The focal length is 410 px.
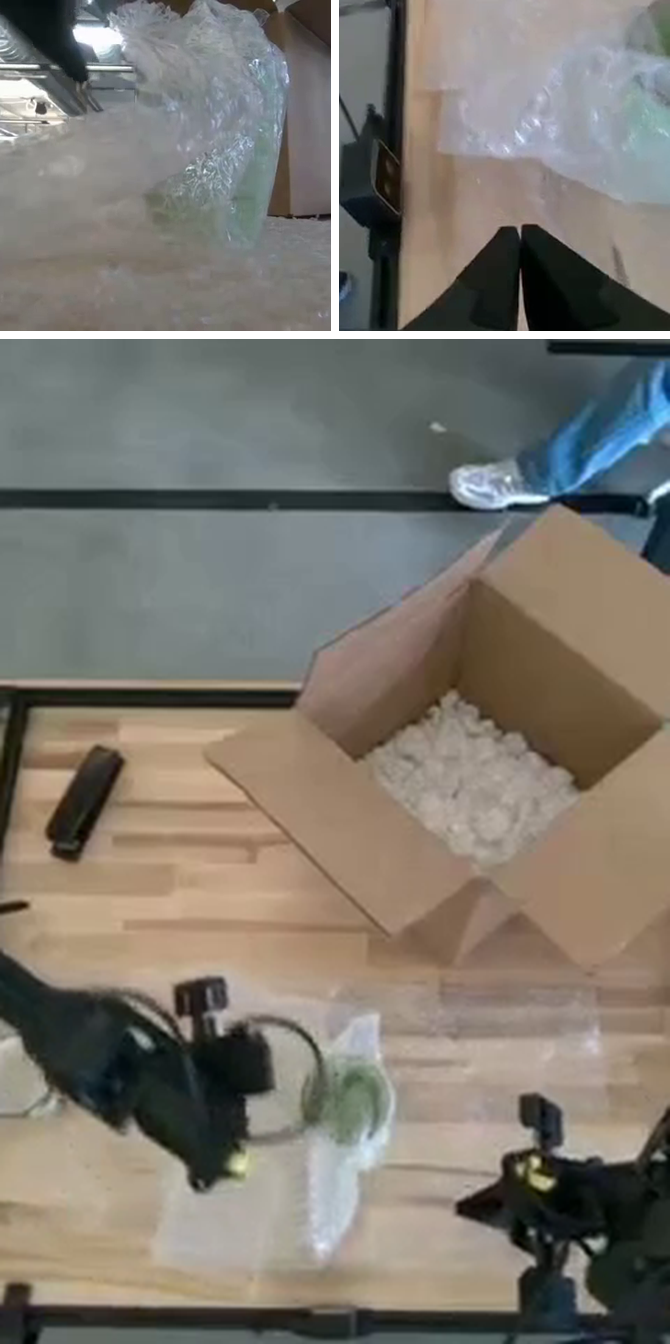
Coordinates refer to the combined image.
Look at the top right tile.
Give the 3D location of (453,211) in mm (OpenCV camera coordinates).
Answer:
(-37, 33, 292)

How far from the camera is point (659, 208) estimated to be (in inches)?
10.72

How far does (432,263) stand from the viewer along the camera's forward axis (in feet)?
0.893

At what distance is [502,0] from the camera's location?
41.5 centimetres

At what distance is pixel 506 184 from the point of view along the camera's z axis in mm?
298

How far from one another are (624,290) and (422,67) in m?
0.345

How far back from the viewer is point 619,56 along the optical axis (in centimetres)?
19.1

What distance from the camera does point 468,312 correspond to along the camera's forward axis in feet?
0.197

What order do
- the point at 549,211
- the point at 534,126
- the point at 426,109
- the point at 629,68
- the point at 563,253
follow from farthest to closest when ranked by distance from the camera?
the point at 426,109 > the point at 549,211 > the point at 534,126 > the point at 629,68 > the point at 563,253

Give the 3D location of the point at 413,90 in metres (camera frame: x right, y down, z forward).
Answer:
(-0.082, -0.066, 0.366)

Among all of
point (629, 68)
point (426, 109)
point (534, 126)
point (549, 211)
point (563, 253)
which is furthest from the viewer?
point (426, 109)

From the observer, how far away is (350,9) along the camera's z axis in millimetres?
1814

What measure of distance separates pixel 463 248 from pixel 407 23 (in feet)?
0.856

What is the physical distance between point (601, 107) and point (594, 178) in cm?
7.9

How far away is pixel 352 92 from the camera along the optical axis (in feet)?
5.000

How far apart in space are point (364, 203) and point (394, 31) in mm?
233

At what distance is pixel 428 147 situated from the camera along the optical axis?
1.076 feet

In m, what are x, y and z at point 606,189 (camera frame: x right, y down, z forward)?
(0.067, 0.016, 0.276)

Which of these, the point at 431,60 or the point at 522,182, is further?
the point at 431,60

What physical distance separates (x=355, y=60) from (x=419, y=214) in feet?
4.919

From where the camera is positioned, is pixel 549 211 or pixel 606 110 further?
pixel 549 211

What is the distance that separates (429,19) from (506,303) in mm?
401

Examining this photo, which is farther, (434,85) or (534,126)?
(434,85)
